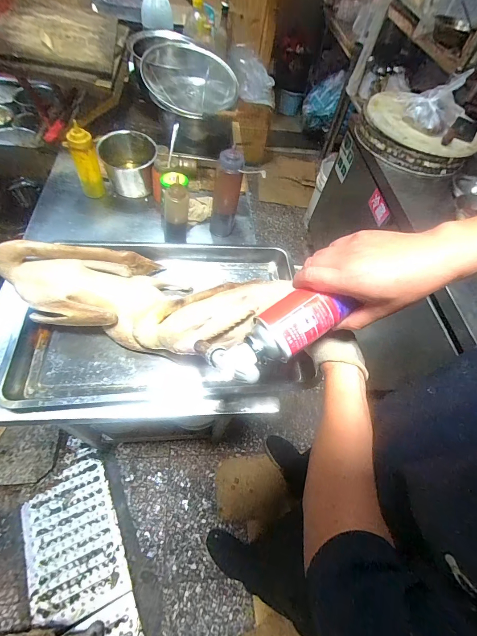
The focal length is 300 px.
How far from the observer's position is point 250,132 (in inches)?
82.96

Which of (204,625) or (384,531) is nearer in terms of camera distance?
(384,531)

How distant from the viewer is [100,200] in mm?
873

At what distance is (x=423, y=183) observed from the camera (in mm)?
1159

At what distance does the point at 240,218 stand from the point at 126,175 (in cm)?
33.7

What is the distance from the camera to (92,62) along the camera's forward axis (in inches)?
36.77

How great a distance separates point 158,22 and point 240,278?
4.263 feet

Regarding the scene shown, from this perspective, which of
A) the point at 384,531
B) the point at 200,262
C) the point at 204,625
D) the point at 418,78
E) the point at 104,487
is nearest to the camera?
the point at 384,531

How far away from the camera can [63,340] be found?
632 millimetres

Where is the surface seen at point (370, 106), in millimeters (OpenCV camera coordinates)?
(536, -860, 1227)

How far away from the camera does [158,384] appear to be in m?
0.601

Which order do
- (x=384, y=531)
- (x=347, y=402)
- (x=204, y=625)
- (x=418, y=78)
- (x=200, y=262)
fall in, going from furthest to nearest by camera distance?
(x=418, y=78)
(x=204, y=625)
(x=200, y=262)
(x=347, y=402)
(x=384, y=531)

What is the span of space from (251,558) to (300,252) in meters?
1.632

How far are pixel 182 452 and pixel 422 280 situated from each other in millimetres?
1192

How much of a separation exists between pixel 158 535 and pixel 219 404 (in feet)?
2.745

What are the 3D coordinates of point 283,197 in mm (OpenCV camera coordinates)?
(350, -941, 2355)

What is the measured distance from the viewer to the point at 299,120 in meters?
2.246

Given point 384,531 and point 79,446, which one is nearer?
point 384,531

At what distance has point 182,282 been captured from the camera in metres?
0.776

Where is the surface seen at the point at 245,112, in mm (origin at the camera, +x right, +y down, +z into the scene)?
(48, -1353, 1989)

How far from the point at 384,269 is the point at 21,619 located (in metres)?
1.467

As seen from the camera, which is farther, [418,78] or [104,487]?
[418,78]

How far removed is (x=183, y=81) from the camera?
39.86 inches
